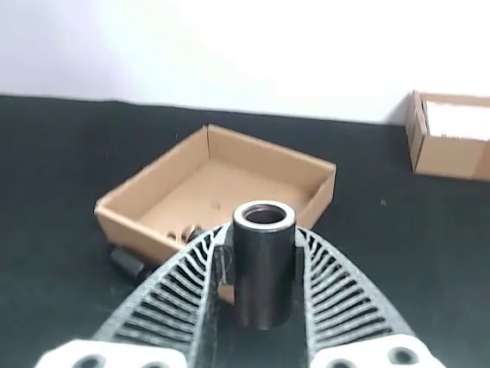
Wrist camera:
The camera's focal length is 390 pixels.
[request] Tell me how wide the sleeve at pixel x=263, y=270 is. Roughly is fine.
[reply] 0.02 m
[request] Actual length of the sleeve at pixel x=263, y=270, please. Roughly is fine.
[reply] About 0.04 m.
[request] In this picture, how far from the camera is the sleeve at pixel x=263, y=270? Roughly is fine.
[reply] Looks like 0.12 m.
